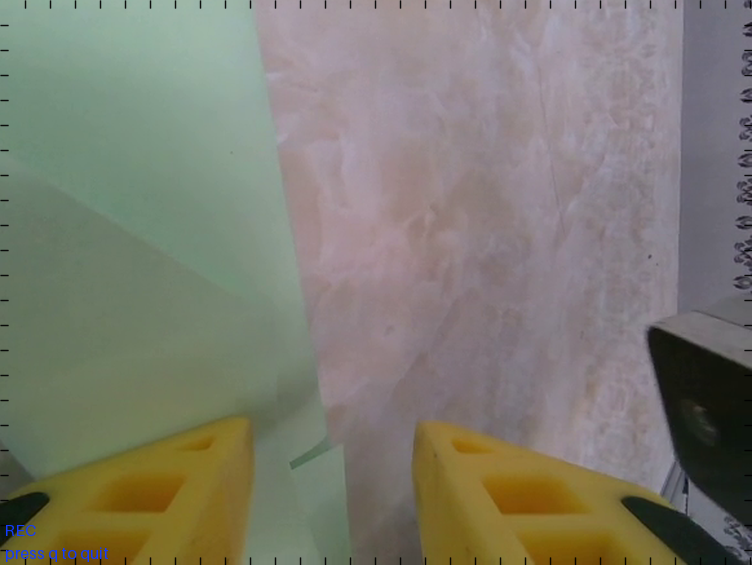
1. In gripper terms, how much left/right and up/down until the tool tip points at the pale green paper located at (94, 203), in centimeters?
left: 3.7 centimeters; up: 4.6 centimeters
